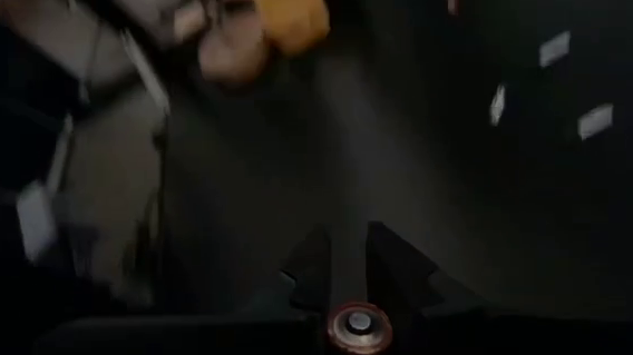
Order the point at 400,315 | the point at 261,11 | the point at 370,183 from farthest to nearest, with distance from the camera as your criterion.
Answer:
1. the point at 261,11
2. the point at 370,183
3. the point at 400,315

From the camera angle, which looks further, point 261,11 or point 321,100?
point 261,11

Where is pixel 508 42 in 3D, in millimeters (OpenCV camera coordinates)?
(229, -160, 426)

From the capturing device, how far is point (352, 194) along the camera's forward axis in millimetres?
432

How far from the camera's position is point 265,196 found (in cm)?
49.0

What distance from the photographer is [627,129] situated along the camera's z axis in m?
0.333

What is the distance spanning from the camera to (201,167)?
575 millimetres

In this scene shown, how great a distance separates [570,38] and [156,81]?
2.167ft

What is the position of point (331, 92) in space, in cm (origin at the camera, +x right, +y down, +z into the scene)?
(2.2, -12.2, 51.6)

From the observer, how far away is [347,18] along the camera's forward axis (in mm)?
571

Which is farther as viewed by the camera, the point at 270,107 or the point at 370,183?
the point at 270,107

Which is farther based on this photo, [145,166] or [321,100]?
[145,166]

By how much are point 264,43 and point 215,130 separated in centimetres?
16.7

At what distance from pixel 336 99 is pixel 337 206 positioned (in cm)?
16.3

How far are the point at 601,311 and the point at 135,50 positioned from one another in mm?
765

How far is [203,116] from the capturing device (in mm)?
631

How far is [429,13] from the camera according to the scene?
1.637ft

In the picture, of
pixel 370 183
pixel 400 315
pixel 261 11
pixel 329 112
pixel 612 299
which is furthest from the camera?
pixel 261 11

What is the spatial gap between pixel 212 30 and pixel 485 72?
49.5 cm

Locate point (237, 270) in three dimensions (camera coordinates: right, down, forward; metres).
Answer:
(-0.101, 0.120, 0.457)

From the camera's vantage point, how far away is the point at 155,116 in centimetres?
70.3

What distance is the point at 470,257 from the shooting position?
34.5 centimetres

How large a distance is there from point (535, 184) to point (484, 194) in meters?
0.046
